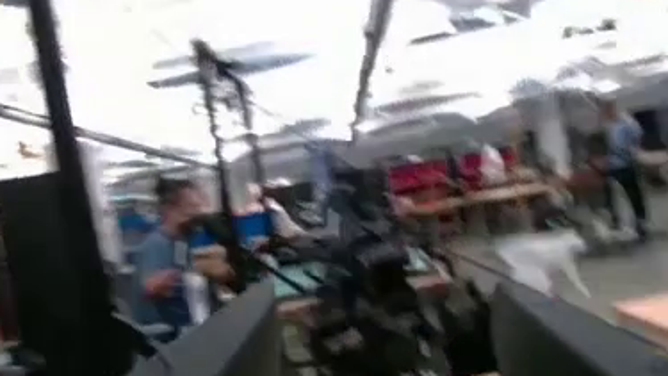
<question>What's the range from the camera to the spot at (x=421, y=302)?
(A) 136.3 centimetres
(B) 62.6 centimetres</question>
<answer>B</answer>
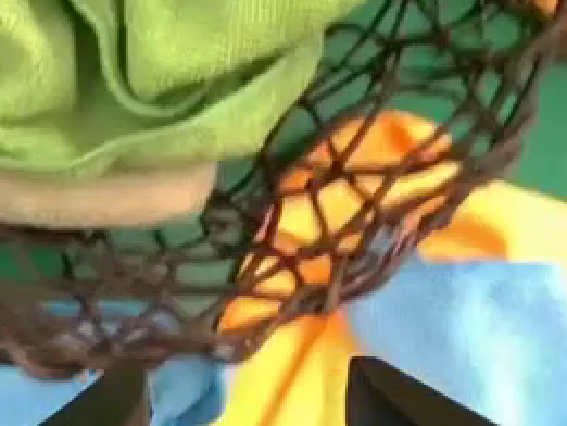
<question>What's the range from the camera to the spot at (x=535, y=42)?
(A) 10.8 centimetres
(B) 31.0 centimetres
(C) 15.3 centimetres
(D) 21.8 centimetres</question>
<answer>D</answer>
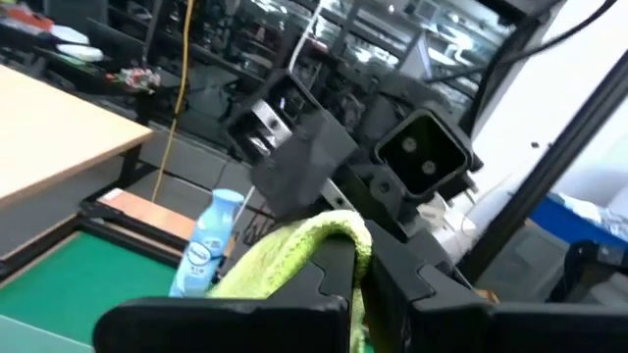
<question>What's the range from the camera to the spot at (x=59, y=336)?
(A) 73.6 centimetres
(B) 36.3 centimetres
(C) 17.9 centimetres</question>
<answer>B</answer>
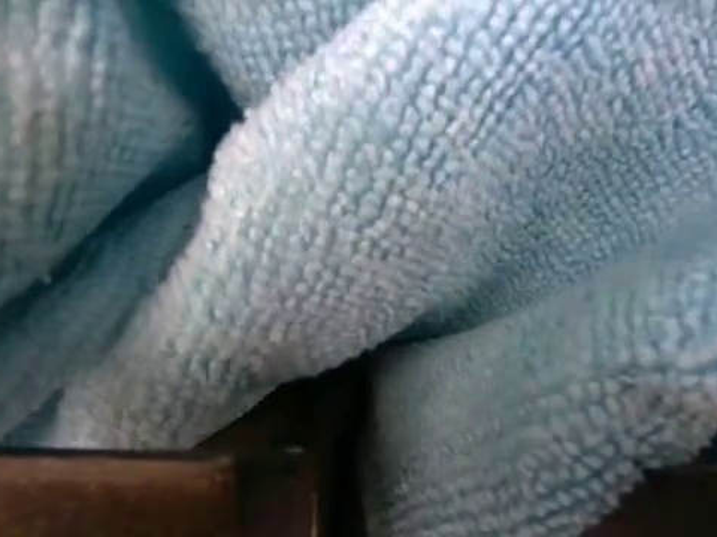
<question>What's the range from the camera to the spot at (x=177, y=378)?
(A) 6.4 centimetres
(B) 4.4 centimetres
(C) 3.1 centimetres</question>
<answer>A</answer>
